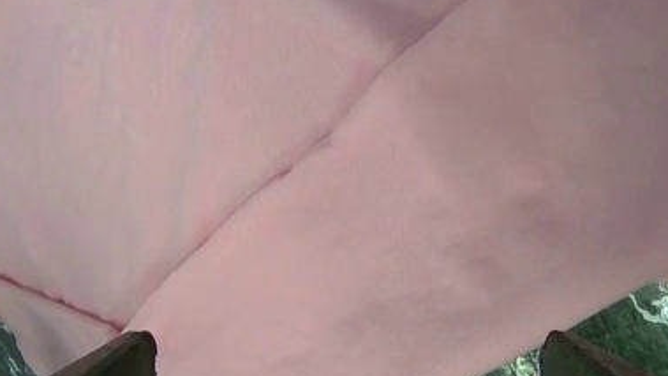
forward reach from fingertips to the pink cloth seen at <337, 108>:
0.132 meters
